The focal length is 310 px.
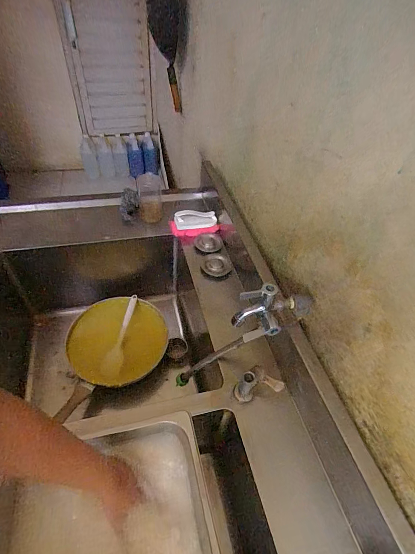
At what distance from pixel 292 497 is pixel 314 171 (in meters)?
0.603

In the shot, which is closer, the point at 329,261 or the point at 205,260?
the point at 329,261

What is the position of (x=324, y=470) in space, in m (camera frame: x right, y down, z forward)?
(0.217, 0.359, 0.568)

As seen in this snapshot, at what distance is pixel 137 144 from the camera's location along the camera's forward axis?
8.372 feet

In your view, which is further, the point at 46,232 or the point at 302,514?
the point at 46,232

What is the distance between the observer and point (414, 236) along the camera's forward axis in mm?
367

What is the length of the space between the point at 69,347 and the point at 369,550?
0.888 metres

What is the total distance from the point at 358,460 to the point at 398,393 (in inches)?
8.24

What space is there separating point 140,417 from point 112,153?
7.505 ft

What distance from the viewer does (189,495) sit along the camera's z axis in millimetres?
561

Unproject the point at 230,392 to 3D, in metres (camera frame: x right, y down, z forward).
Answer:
(0.047, 0.233, 0.617)

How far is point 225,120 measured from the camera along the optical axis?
102.9cm

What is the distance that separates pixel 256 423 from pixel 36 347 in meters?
0.740

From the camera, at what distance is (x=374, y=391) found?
1.508 feet

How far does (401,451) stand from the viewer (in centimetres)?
42.7

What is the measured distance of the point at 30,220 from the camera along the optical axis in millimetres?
979

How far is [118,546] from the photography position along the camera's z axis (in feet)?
1.632

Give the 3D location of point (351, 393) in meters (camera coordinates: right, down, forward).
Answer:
(0.242, 0.195, 0.514)

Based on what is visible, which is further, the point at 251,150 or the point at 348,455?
the point at 251,150

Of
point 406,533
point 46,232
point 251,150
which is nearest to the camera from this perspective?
point 406,533

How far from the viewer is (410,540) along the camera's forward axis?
1.542 ft

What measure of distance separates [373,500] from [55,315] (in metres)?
0.998

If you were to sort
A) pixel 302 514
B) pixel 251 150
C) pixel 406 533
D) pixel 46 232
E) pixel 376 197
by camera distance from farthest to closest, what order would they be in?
pixel 46 232, pixel 251 150, pixel 302 514, pixel 406 533, pixel 376 197
